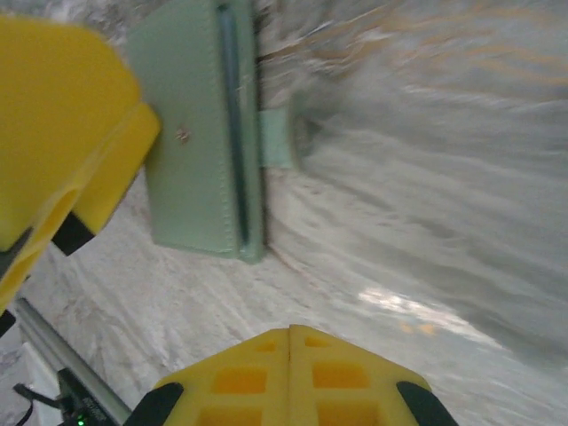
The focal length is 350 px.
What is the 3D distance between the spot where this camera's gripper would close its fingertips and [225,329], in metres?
0.095

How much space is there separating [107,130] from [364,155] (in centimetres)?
7.6

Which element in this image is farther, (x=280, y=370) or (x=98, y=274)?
(x=98, y=274)

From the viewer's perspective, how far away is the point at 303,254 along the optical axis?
0.136m

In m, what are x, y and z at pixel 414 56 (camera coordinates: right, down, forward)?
(0.036, -0.044, 0.096)

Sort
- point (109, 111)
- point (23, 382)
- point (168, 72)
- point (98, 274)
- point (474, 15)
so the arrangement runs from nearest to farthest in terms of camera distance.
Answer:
1. point (109, 111)
2. point (474, 15)
3. point (168, 72)
4. point (98, 274)
5. point (23, 382)

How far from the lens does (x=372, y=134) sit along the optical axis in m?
0.108

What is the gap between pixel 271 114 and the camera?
0.437 ft

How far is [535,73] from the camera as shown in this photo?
0.260ft

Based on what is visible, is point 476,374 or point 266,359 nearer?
point 266,359

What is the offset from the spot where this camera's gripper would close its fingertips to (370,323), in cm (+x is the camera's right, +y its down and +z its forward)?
(2.9, 0.3, 2.8)

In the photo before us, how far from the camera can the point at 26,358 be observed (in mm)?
564

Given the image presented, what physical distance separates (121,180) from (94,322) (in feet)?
0.719

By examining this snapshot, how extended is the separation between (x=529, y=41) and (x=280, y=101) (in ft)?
0.252

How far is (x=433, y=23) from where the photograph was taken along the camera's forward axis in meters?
0.091

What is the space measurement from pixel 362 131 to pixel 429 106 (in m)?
0.021

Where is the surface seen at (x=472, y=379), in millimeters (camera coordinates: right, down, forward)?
(55, 49, 101)

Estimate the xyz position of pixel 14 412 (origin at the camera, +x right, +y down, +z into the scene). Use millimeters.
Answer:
(-450, 331, 573)

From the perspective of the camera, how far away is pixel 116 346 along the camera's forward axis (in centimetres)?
28.9

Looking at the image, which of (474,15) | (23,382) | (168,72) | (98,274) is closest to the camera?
(474,15)

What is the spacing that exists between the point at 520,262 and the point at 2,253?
10.7 centimetres

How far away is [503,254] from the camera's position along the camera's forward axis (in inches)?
3.54

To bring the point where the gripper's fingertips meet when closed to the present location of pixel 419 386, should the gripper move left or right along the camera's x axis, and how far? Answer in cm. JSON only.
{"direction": "right", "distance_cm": 2.3}

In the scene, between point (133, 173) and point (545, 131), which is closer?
point (545, 131)

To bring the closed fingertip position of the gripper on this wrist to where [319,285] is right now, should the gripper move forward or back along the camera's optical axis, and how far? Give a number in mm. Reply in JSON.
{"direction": "forward", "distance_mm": 40}

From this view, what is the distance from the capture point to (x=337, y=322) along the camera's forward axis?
0.427 feet

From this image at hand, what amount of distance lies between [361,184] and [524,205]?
0.045m
